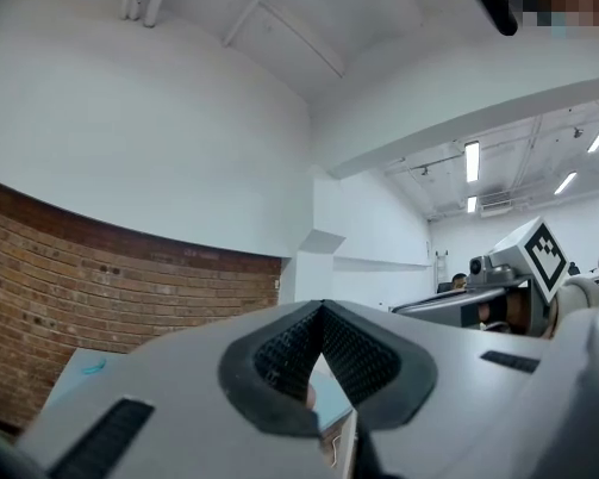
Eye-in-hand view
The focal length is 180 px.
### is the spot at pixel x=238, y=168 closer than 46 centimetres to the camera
nope

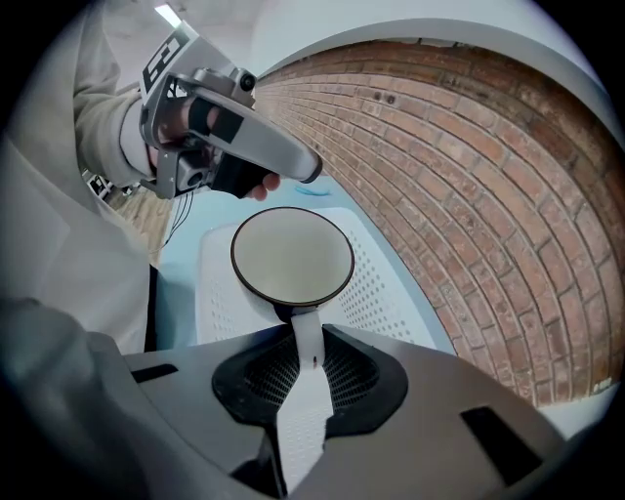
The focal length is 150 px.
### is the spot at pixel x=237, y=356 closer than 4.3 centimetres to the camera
nope

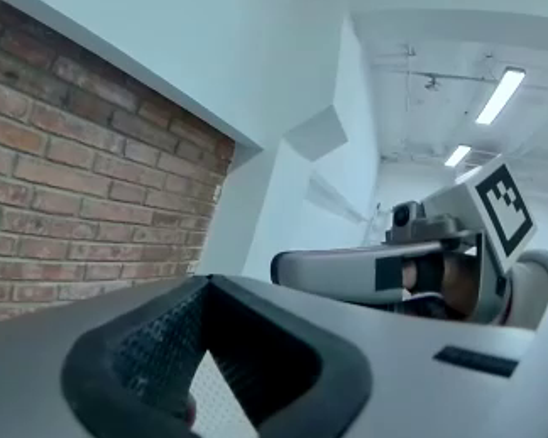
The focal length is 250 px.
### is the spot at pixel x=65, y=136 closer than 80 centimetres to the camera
yep

